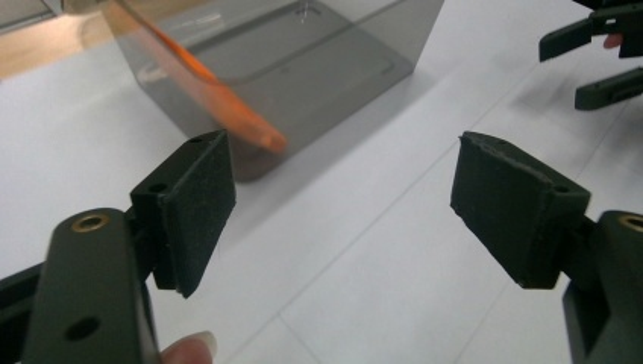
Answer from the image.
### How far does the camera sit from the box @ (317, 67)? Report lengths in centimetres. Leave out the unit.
19.9

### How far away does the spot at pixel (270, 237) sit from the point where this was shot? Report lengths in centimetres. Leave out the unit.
22.3

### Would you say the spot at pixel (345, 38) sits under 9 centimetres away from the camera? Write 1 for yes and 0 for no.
0

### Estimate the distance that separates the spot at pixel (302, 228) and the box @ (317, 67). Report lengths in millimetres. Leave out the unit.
106

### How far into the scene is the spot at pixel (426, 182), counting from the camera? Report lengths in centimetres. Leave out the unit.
26.0

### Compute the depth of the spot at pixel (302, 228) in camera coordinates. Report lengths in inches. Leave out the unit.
9.0

